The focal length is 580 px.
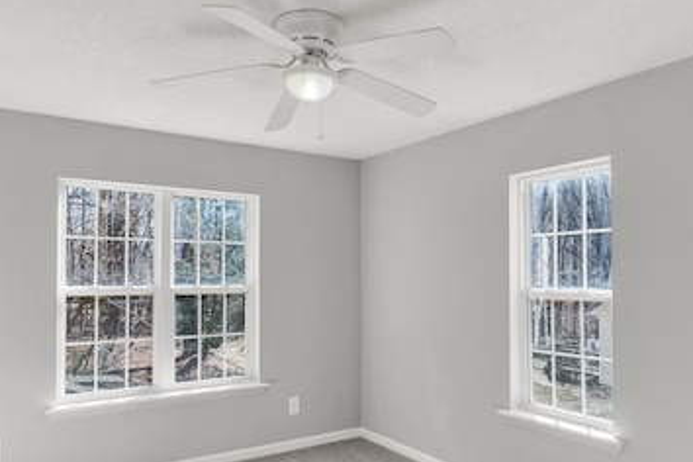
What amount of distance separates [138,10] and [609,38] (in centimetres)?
197

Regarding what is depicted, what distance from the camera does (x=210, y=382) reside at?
438 centimetres

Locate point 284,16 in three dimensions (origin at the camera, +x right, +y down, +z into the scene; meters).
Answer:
(-0.23, -0.80, 2.28)

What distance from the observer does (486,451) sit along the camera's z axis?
3.76m

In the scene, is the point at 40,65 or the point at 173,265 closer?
the point at 40,65

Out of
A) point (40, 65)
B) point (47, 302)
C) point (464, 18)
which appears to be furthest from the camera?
point (47, 302)

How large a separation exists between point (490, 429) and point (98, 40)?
10.3 ft

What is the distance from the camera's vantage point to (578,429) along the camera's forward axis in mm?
3181

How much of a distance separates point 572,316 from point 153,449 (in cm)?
295

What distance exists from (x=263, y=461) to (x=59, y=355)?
1651 mm

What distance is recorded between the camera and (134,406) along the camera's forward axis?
3.93 m

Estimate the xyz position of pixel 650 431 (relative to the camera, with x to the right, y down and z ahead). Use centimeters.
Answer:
(151, 100, 281)

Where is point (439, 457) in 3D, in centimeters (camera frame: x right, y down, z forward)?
(68, 165, 414)

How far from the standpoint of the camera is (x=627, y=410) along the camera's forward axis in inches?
115

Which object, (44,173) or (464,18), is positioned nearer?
(464,18)

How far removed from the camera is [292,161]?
15.9 ft

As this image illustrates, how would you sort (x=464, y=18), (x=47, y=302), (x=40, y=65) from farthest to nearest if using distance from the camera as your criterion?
(x=47, y=302) → (x=40, y=65) → (x=464, y=18)

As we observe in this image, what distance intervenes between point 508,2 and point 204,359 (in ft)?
10.8

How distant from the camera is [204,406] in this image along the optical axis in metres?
4.28

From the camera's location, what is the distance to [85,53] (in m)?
2.78

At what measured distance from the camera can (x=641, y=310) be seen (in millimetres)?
2914

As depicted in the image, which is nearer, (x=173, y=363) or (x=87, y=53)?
(x=87, y=53)

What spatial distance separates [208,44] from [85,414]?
8.28 feet
